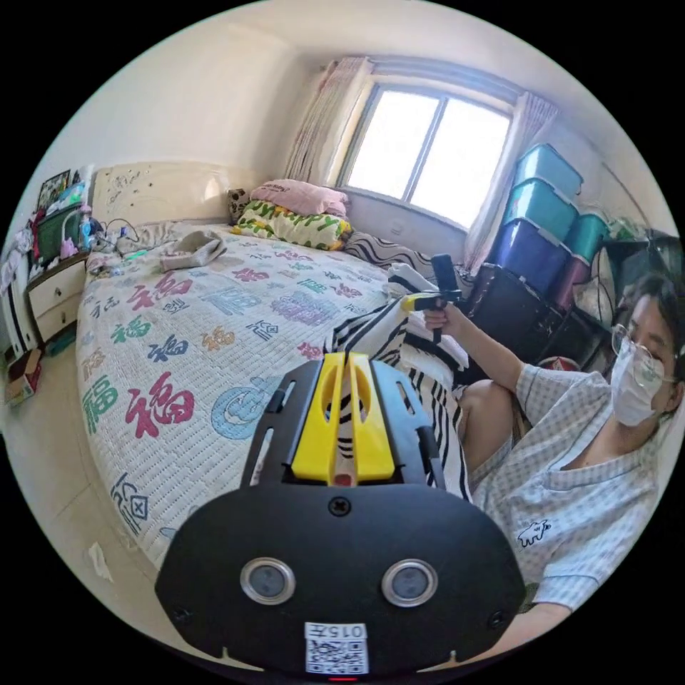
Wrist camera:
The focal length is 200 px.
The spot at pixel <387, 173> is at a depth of 1.5 meters.
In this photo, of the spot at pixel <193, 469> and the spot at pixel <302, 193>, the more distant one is the spot at pixel <302, 193>.
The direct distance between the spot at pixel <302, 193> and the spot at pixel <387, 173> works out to 0.9 meters.
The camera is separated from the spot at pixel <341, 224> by 1.3 meters.
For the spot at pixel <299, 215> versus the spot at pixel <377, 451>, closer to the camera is the spot at pixel <377, 451>.
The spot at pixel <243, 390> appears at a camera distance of 0.3 meters.
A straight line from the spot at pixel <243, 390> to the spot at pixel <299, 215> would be 1.5 meters long.
